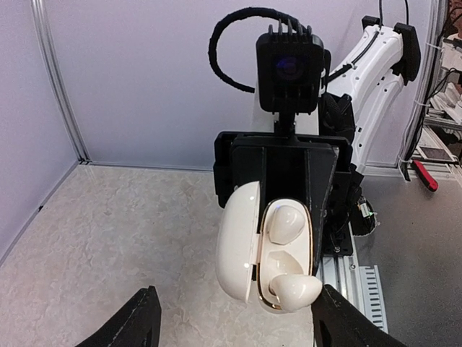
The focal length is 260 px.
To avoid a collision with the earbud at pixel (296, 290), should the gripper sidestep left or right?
left
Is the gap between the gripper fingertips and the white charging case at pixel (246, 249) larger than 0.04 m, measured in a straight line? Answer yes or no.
no
